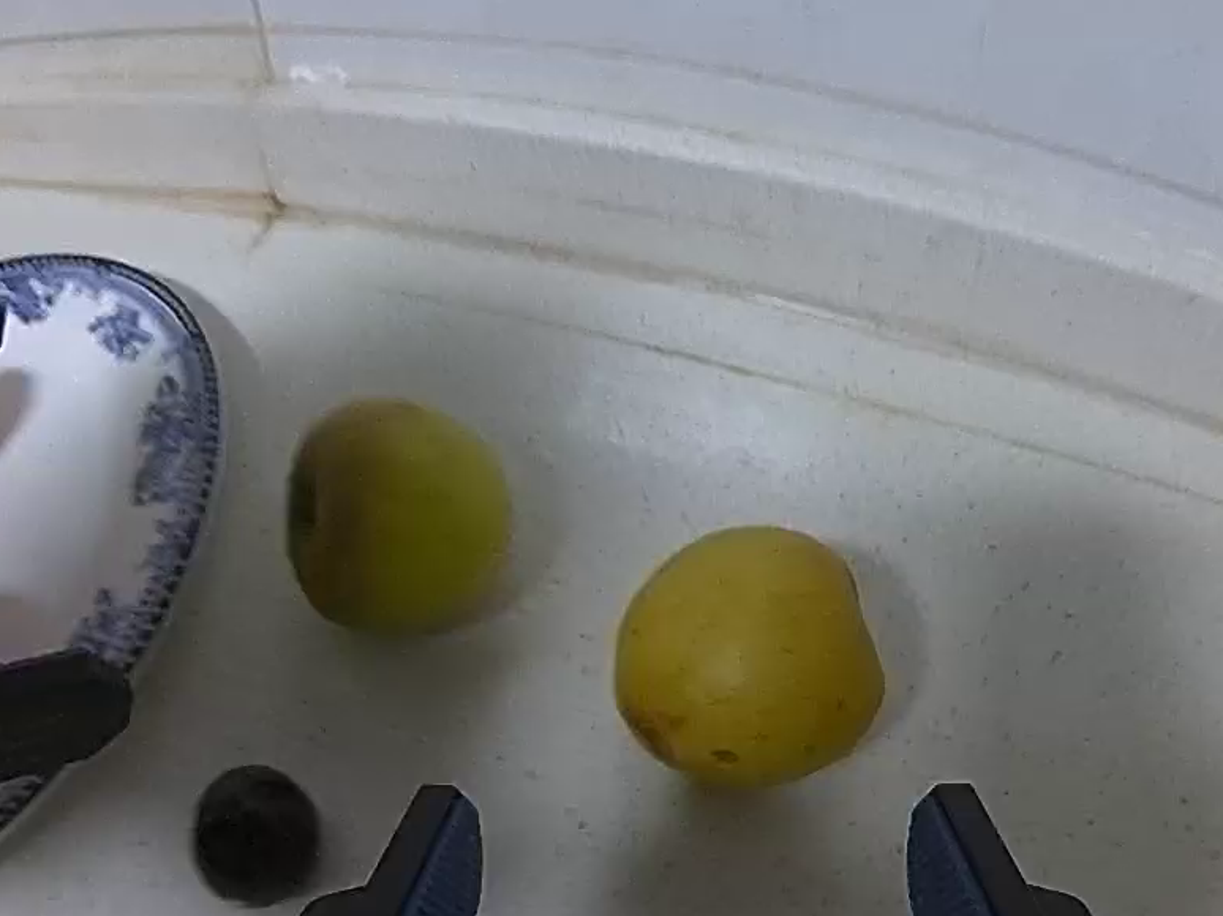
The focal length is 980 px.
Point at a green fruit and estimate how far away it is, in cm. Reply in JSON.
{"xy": [745, 651], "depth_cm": 16.1}
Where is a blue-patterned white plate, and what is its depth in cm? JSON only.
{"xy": [68, 529], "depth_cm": 21.0}
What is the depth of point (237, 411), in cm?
24.1
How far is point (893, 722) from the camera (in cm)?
19.9
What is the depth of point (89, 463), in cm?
22.1
